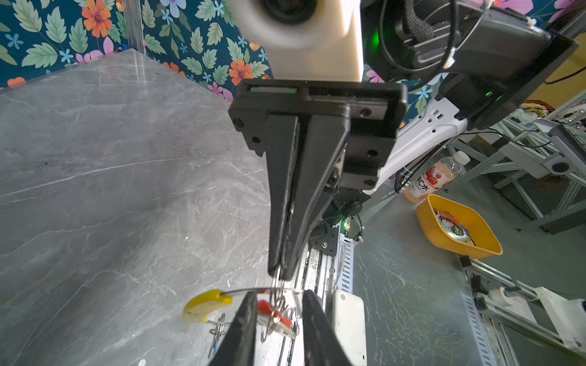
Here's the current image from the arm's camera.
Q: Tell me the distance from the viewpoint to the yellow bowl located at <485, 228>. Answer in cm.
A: 67.9 cm.
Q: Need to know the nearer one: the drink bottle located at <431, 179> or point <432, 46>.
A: Point <432, 46>.
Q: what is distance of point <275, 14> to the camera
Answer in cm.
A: 6.7 cm.
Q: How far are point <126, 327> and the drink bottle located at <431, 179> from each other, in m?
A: 0.805 m.
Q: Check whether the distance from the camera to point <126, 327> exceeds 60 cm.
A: Nope.
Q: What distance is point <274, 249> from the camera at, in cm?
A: 10.3 cm.
